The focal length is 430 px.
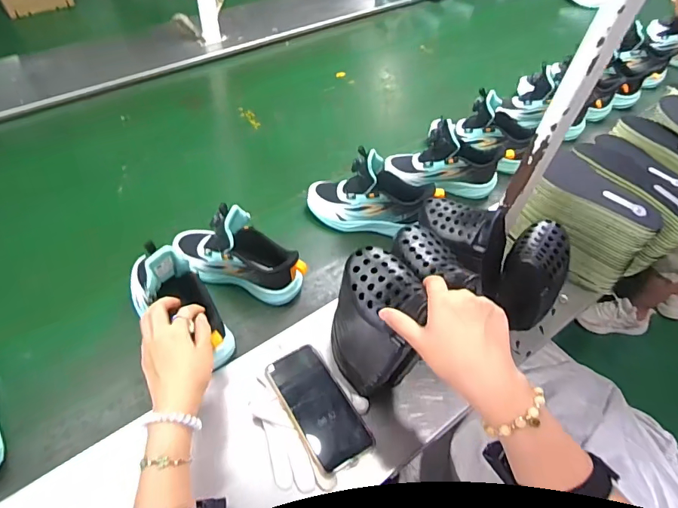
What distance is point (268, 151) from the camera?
118.9 cm

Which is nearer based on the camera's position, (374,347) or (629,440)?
(374,347)

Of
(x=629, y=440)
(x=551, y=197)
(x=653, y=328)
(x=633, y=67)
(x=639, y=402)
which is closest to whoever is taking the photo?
(x=551, y=197)

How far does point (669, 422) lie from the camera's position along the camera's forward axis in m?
1.307

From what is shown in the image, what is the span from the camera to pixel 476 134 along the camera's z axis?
0.898m

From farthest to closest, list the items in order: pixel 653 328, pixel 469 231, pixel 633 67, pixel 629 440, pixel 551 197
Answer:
pixel 653 328
pixel 633 67
pixel 629 440
pixel 551 197
pixel 469 231

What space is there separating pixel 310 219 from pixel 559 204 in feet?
1.340

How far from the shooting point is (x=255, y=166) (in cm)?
124.2

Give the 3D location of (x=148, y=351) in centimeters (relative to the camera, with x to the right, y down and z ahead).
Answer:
(-21.5, 10.9, 47.2)

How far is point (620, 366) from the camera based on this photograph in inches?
56.87

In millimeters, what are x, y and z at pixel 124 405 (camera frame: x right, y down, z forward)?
(-291, 205, 569)

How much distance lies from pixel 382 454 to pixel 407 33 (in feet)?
4.136

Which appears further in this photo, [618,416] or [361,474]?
[618,416]

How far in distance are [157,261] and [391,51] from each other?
1060 mm

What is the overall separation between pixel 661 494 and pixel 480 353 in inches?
27.82

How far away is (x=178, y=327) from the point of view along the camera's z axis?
1.585 ft

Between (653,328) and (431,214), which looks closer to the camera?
(431,214)

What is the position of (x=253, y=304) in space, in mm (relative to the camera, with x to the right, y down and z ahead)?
(-138, 81, 682)

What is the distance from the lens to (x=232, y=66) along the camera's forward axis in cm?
118.8

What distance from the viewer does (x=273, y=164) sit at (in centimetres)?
119.9

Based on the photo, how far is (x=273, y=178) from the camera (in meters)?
1.208

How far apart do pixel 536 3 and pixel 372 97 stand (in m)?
1.041

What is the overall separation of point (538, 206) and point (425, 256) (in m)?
0.270
